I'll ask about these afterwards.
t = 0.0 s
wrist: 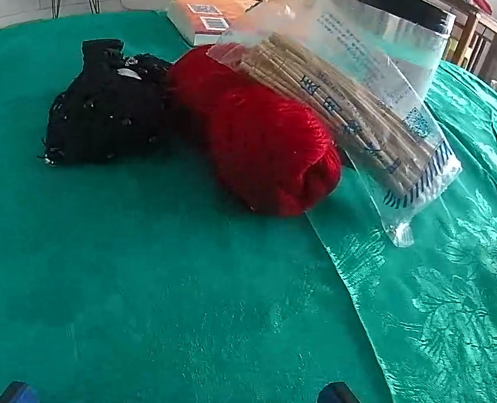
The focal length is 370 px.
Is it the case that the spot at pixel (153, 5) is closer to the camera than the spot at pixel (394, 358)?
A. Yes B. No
B. No

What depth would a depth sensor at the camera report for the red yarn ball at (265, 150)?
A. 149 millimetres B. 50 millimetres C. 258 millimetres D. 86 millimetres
A. 149 millimetres

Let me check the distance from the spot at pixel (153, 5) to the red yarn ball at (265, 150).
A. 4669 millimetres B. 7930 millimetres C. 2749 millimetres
C. 2749 millimetres

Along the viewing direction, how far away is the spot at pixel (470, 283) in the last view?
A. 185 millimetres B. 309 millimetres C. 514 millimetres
A. 185 millimetres

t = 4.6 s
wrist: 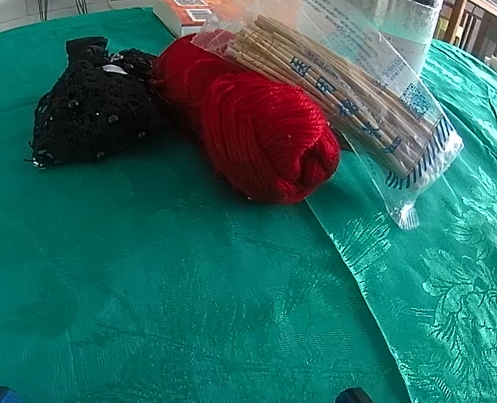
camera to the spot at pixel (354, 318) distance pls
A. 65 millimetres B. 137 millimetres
B. 137 millimetres

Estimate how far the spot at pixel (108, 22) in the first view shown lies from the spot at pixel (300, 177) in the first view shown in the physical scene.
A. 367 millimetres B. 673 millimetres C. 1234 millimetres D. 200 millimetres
A. 367 millimetres

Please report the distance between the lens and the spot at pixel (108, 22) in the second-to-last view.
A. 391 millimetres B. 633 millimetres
A. 391 millimetres

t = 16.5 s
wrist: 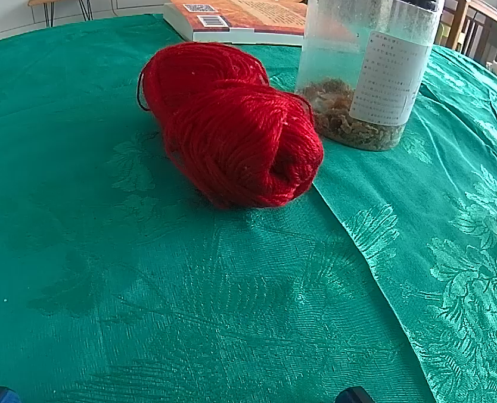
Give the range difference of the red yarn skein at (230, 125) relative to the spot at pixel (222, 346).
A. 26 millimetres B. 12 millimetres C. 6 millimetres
A. 26 millimetres

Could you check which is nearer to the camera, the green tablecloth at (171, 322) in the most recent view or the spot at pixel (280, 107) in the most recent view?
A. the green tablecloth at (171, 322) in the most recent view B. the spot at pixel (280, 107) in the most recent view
A. the green tablecloth at (171, 322) in the most recent view

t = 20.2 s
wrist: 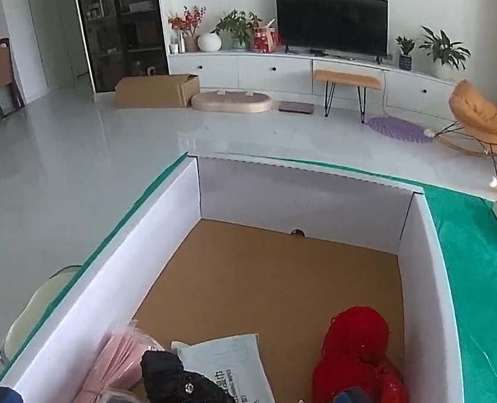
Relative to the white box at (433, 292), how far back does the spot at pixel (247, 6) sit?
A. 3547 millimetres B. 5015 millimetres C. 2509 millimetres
C. 2509 millimetres

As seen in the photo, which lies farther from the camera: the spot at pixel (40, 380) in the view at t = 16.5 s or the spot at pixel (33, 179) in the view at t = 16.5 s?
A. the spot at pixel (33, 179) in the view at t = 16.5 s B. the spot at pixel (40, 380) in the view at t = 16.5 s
A. the spot at pixel (33, 179) in the view at t = 16.5 s

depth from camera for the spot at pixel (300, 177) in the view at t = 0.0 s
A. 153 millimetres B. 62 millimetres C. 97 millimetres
A. 153 millimetres

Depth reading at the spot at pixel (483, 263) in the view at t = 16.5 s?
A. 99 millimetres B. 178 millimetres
B. 178 millimetres

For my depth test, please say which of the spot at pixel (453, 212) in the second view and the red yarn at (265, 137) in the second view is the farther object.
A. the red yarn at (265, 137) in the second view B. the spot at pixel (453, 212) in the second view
B. the spot at pixel (453, 212) in the second view

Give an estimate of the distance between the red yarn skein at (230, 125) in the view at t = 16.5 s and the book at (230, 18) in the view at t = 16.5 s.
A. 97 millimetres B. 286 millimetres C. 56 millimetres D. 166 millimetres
B. 286 millimetres

